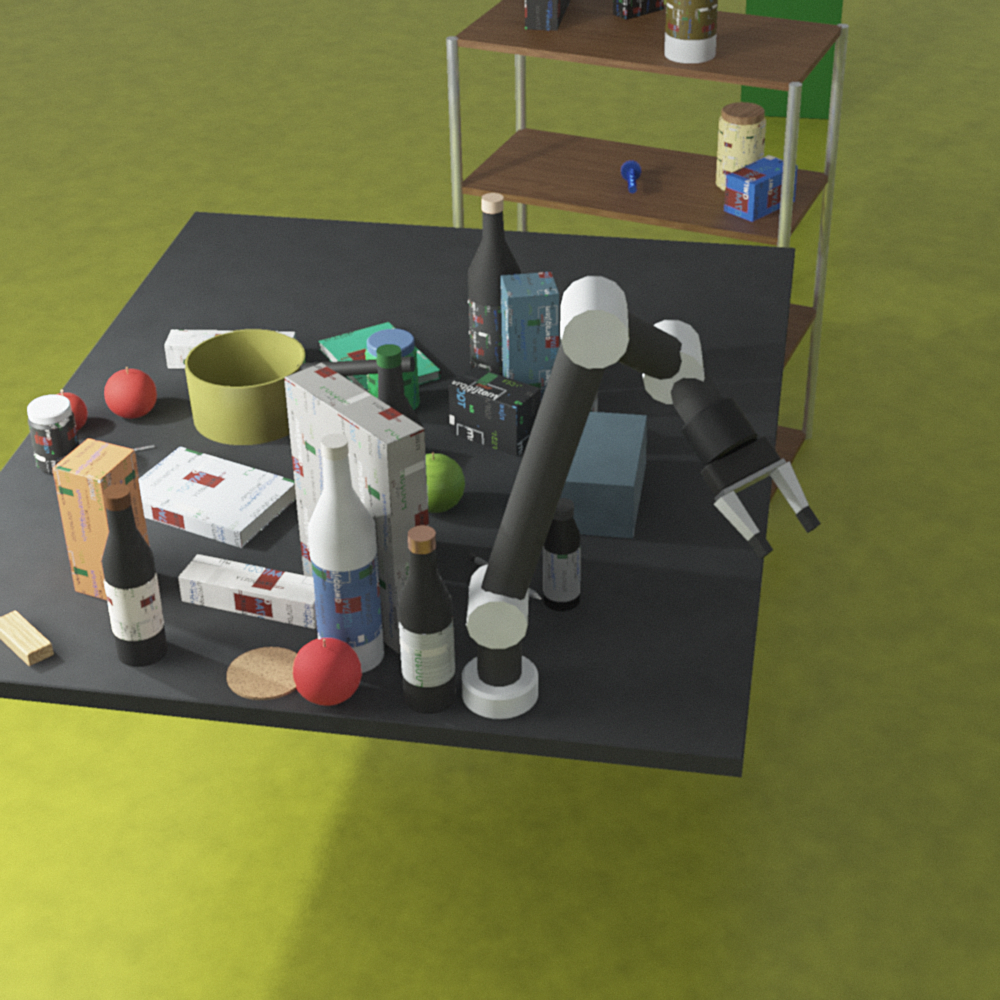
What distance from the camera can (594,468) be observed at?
2.347m

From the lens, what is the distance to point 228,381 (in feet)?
8.802

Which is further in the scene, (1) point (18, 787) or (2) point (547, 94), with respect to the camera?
(2) point (547, 94)

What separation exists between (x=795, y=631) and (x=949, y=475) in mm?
624

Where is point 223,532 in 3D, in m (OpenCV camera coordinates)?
(-0.360, 0.042, 2.359)

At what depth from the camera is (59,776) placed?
2946 millimetres

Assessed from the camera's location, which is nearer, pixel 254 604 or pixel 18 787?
pixel 254 604

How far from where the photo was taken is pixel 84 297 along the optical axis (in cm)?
435.2

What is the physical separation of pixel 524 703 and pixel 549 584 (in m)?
0.203

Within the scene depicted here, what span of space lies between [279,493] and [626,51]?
47.85 inches

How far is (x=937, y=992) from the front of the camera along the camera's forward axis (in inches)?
100.01

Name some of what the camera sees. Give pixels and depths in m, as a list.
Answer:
- bottle (426, 629): 2.007 m
- box (249, 590): 2.215 m

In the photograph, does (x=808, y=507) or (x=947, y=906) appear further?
(x=947, y=906)

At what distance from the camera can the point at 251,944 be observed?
8.656ft

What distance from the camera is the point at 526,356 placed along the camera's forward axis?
8.353 feet

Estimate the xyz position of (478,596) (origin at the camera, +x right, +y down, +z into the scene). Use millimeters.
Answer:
(-24, 106, 1996)

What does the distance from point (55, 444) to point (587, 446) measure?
72.9cm

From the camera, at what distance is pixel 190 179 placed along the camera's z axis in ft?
16.141
